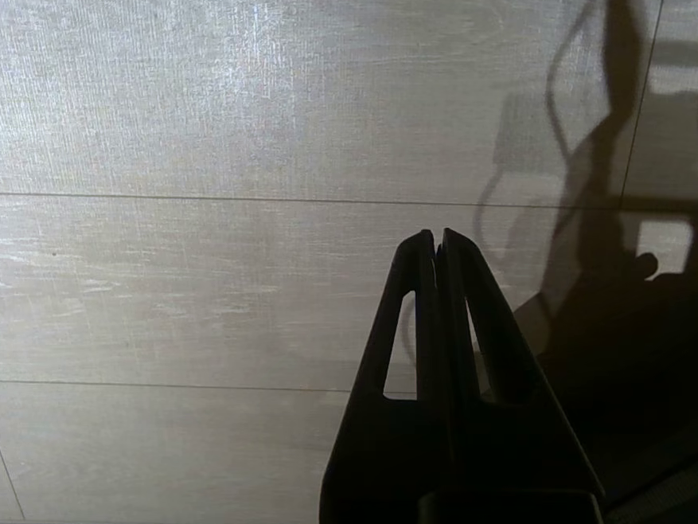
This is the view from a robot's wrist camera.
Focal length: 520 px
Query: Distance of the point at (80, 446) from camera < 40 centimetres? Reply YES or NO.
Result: NO.
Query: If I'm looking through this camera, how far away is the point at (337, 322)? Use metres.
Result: 0.489
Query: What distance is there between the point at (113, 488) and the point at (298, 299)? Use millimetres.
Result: 336
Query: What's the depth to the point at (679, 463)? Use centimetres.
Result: 29.3
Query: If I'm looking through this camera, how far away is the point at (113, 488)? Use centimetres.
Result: 60.4
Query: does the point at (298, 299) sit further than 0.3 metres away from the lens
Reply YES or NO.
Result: YES.
